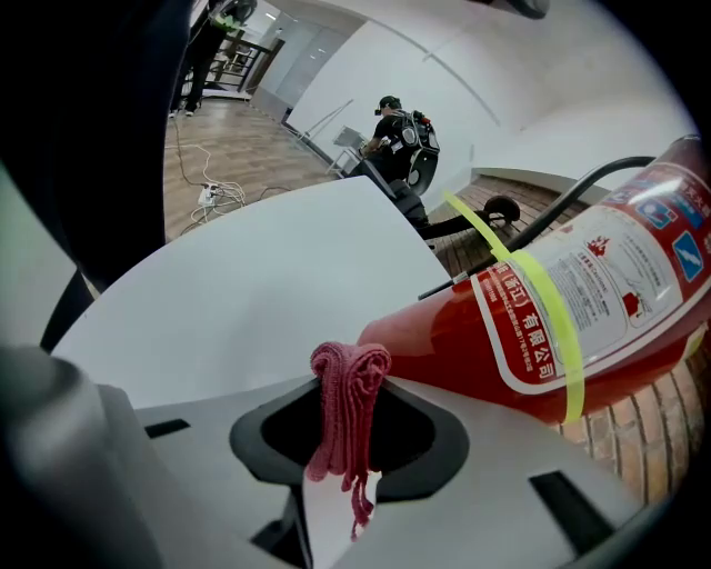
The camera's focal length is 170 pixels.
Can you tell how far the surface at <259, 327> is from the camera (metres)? 0.112
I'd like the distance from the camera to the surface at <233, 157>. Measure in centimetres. 108.9
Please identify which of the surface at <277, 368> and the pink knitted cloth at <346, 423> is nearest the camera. pink knitted cloth at <346, 423>
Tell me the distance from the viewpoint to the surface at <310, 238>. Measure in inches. 7.3
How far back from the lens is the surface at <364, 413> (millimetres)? 77
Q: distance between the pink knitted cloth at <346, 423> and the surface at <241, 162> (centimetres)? 190.4
